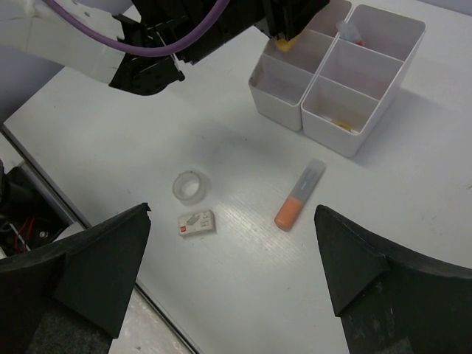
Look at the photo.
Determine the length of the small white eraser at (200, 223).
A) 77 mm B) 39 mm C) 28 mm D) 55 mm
D
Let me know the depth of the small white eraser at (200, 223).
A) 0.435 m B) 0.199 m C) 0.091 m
A
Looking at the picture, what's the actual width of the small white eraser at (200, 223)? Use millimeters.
30 mm
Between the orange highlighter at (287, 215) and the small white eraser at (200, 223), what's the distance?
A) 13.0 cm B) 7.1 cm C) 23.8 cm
A
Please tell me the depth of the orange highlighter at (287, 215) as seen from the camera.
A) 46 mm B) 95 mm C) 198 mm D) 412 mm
D
